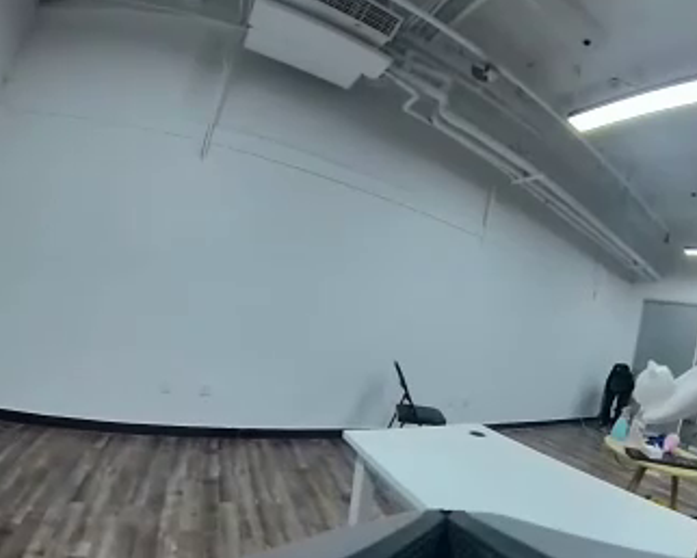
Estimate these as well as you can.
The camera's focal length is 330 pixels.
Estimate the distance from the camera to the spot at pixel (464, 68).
8.4 ft
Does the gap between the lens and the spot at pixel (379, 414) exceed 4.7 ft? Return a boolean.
true
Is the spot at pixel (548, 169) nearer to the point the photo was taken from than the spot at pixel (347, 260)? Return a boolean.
false
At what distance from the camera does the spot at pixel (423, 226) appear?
10.2 ft
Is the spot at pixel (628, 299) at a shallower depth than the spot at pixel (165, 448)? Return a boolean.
false
